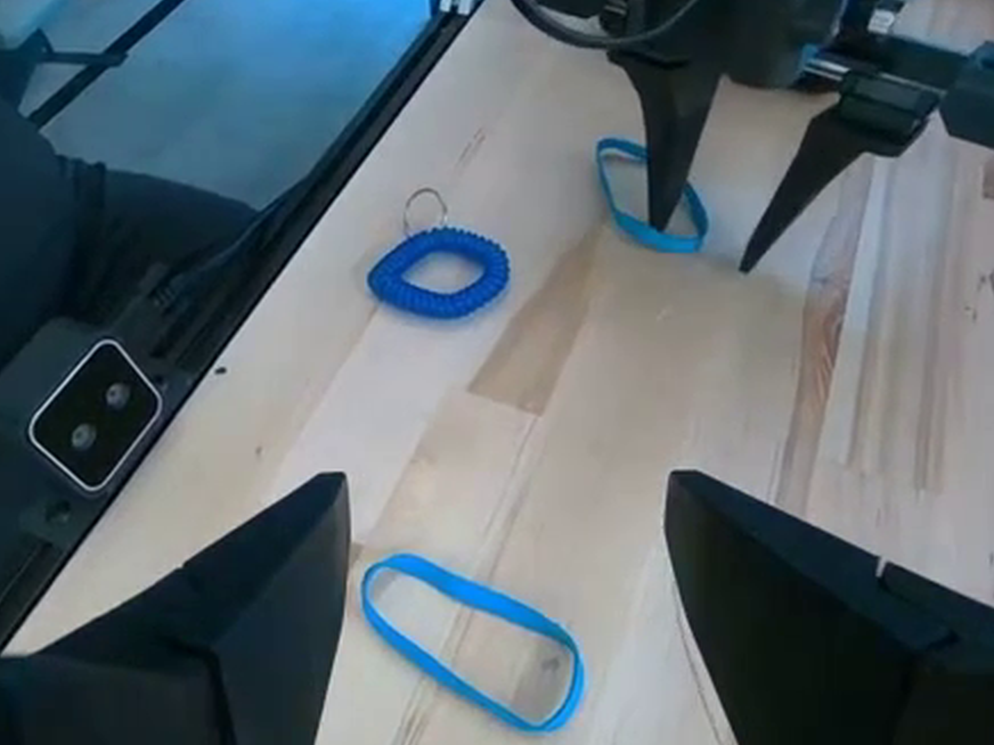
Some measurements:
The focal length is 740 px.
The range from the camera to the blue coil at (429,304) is 301 mm.
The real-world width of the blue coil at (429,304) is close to 54 mm.
